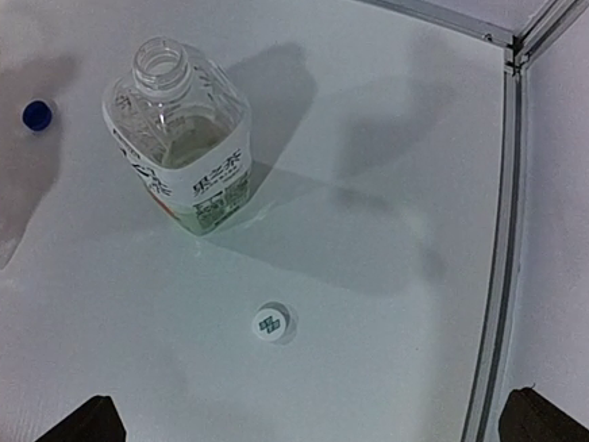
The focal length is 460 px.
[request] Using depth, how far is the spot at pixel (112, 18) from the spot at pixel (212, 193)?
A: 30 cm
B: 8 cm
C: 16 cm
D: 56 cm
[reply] A
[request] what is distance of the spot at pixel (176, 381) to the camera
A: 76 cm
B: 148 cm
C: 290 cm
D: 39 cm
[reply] D
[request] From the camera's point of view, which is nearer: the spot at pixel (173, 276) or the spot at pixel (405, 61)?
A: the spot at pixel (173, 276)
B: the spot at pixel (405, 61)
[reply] A
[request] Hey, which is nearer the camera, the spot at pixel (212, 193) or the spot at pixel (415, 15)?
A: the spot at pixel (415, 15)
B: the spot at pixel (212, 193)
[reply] B
